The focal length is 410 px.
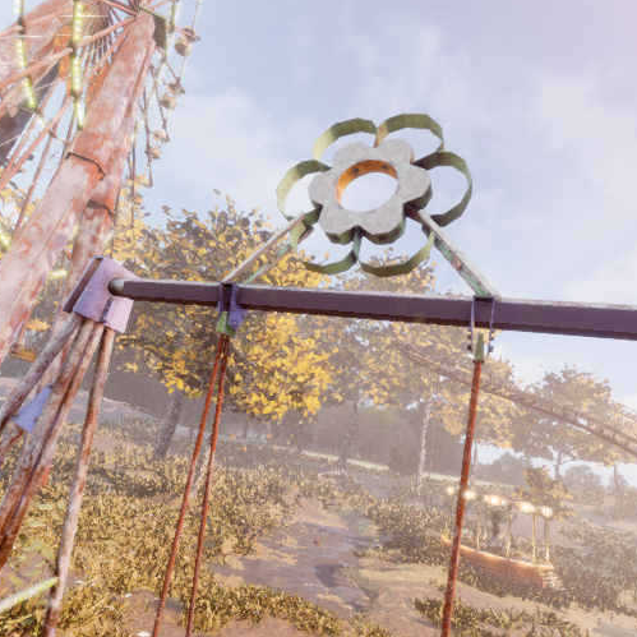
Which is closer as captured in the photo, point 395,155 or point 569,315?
point 569,315

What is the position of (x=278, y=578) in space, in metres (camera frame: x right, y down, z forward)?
(-1.84, 12.23, 19.90)

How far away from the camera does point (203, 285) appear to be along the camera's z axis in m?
2.52

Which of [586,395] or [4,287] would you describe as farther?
[586,395]

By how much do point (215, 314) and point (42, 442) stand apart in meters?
31.8

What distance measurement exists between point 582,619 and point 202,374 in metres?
25.4

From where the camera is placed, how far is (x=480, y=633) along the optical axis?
16.5 meters

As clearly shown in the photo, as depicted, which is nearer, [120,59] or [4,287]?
[4,287]

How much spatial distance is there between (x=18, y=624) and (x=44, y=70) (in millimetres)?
25412

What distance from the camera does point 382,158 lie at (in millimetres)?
2444

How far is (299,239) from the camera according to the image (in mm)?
2579

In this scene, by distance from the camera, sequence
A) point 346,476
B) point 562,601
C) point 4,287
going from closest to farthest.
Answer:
1. point 4,287
2. point 562,601
3. point 346,476

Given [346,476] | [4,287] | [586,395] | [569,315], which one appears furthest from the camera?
[346,476]

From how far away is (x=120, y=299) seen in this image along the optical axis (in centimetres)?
292

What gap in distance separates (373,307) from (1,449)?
2.47 meters

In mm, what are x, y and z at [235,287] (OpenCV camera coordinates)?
(-481, -184, 2390)

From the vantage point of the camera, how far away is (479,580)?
2543 cm

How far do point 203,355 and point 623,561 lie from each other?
1735 inches

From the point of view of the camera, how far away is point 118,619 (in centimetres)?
1112

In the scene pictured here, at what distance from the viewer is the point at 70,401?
267cm

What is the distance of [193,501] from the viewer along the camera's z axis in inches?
1041

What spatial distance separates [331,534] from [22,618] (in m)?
29.1

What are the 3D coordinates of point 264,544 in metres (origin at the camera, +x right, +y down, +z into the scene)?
(-3.30, 14.03, 26.24)
